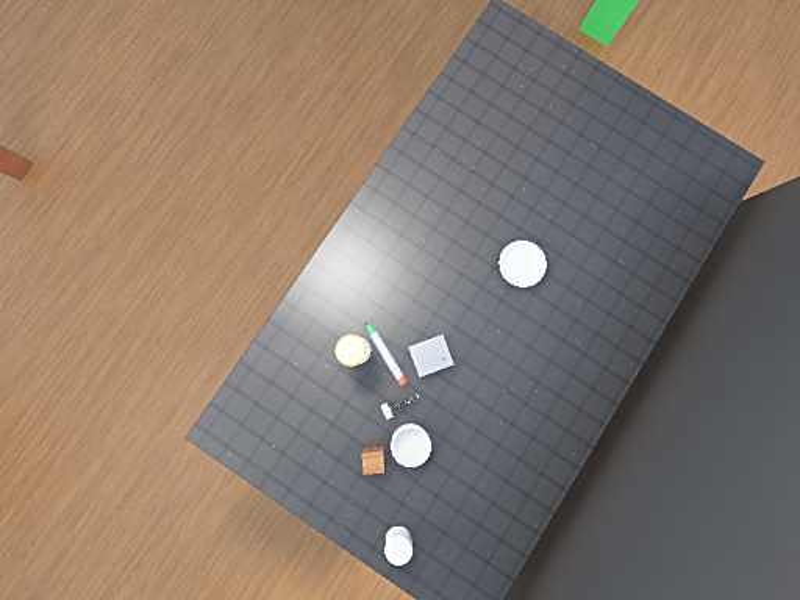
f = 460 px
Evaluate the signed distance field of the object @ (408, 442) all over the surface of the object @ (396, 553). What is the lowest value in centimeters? 11.7
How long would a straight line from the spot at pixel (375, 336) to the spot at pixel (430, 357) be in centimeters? 11.2
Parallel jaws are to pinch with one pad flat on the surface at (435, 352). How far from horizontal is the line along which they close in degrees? 89
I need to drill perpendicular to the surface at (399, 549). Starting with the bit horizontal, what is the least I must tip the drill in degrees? 89
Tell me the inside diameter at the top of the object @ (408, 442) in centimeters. 6.6
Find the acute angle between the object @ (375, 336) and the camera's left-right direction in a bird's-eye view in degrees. 58
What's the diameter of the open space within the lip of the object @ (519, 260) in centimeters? 8.9
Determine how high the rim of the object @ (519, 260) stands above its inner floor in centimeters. 2.0
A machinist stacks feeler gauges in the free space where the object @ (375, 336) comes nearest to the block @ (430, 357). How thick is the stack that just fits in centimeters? 2.4
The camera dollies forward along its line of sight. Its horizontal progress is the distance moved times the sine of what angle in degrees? 6
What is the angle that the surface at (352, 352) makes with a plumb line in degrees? 89
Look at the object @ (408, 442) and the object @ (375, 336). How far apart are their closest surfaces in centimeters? 7.5
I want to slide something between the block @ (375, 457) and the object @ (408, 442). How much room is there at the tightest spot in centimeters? 1.6
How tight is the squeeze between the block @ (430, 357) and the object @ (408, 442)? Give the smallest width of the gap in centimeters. 9.1
